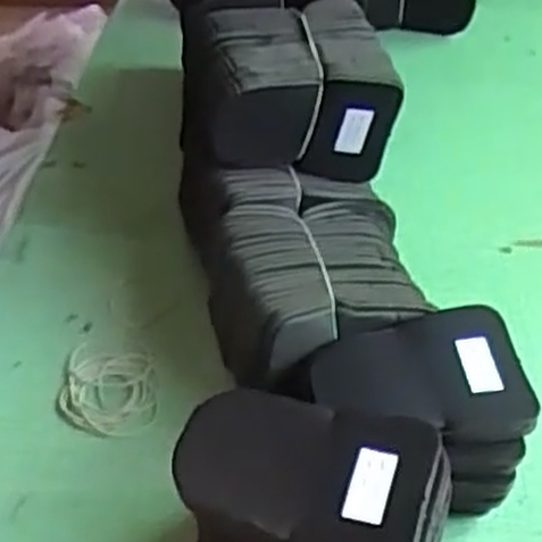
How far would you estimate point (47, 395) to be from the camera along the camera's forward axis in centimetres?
64.8

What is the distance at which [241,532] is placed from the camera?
47.9 cm

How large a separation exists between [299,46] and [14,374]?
1.041 ft

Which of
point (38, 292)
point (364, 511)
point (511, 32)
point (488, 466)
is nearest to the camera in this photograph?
point (364, 511)

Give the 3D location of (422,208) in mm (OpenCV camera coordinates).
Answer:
(133, -55, 763)

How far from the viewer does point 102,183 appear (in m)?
0.790

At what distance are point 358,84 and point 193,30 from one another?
5.77 inches

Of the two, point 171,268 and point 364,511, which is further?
point 171,268

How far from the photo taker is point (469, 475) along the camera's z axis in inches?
21.77

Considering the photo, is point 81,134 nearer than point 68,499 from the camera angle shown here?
No

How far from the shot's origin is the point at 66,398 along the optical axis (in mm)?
641

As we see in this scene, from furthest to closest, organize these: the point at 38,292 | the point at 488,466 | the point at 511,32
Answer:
the point at 511,32 → the point at 38,292 → the point at 488,466

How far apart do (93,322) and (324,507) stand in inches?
11.18

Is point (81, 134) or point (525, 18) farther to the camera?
point (525, 18)

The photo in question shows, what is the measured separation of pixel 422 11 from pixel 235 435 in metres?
0.617

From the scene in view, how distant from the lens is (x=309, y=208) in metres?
0.655

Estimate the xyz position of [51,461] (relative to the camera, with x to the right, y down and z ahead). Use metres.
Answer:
(-0.147, 0.128, 0.618)

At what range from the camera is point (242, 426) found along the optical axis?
505 mm

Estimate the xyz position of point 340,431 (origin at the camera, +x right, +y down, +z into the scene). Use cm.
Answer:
(3.9, 9.0, 50.0)

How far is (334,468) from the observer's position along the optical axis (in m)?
0.487

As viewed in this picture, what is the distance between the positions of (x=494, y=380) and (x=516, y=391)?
0.050 feet

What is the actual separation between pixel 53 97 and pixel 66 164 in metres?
0.988

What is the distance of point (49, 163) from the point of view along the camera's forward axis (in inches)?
31.61
